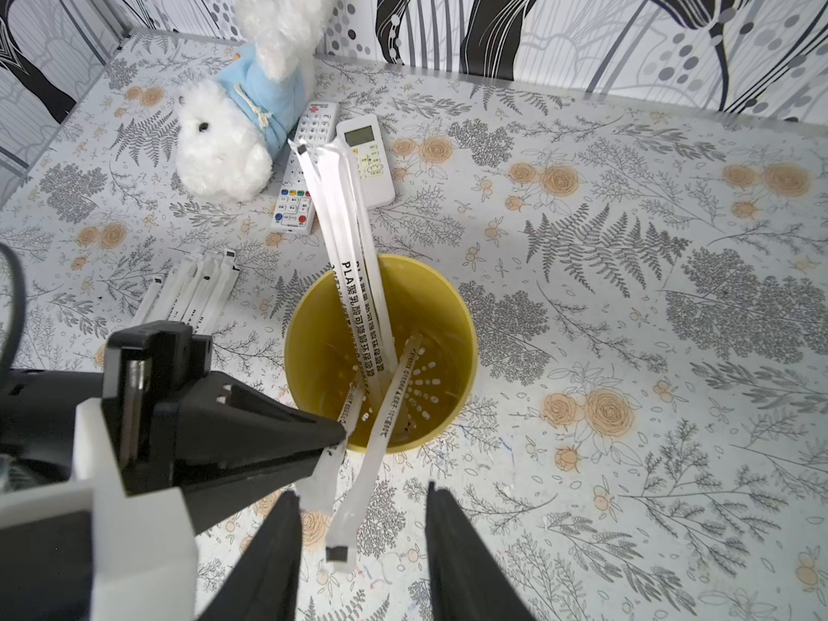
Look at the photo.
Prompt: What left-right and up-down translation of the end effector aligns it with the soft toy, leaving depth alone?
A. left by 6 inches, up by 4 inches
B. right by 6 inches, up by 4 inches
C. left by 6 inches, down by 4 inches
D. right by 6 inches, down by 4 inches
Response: A. left by 6 inches, up by 4 inches

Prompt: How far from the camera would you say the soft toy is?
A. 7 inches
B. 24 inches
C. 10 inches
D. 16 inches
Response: D. 16 inches

